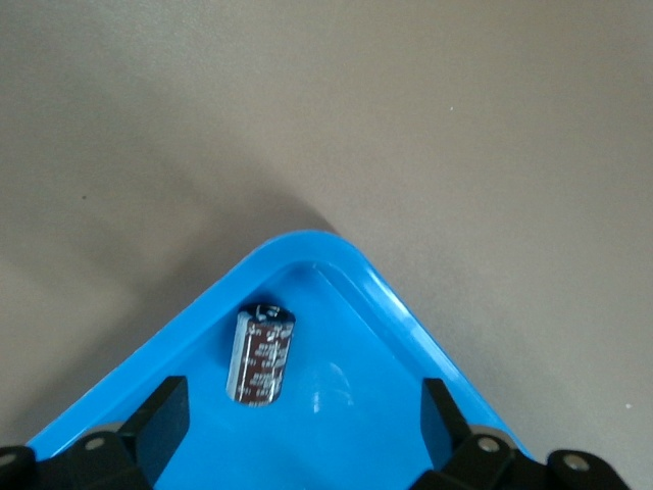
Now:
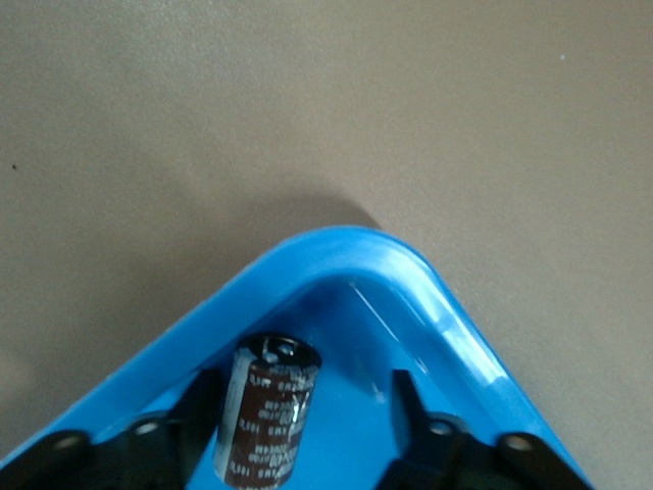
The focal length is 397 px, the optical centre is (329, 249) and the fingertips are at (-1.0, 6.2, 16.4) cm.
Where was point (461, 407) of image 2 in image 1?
[397, 353]
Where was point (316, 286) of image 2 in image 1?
[290, 270]
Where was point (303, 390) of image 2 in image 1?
[284, 337]
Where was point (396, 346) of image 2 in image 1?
[348, 308]
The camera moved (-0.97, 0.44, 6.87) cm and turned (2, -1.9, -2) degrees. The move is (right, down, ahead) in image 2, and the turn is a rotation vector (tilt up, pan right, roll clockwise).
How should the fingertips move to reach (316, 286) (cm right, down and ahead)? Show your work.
Match in image 1: (290, 270)
Lens distortion: small
Without the rotation = (290, 270) rotated by (-2, 1.9, 2) degrees = (302, 283)
Disparity in x = 302 − 316 = -14 px
Pixels from centre = 302 − 329 = -27 px
Depth = (focal length × move right − pixels from centre × move ahead) / disparity = (397 × (-0.97) − (-27) × 6.87) / (-14) = (-385.09 − (-185.49)) / (-14) = -199.6 / (-14) = 14.3 cm
Right of the camera = (x − centre x) × depth / focal length = (316 − 329) × 14.3 / 397 = -0.5 cm
Down from the camera = (y − centre y) × depth / focal length = (286 − 249) × 14.3 / 397 = 1.3 cm
From the fingertips = (right, down, depth) − fingertips = (-0.5, 1.3, 14.3) − (-1.0, 6.2, 16.4) = (0.5, -4.9, -2.1) cm
Between the fingers? no
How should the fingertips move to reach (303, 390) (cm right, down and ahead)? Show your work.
Match in image 1: (284, 337)
Lens distortion: small
Without the rotation = (284, 337) rotated by (-2, 1.9, 2) degrees = (294, 350)
Disparity in y = 350 − 390 = -40 px
Pixels from centre = 350 − 249 = 101 px
Depth = (focal length × move down − pixels from centre × move ahead) / disparity = (397 × 0.44 − 101 × 6.87) / (-40) = (174.68 − 693.87) / (-40) = -519.19 / (-40) = 13.0 cm
Right of the camera = (x − centre x) × depth / focal length = (303 − 329) × 13.0 / 397 = -0.9 cm
Down from the camera = (y − centre y) × depth / focal length = (390 − 249) × 13.0 / 397 = 4.6 cm
From the fingertips = (right, down, depth) − fingertips = (-0.9, 4.6, 13.0) − (-1.0, 6.2, 16.4) = (0.1, -1.6, -3.4) cm
Between the fingers? no
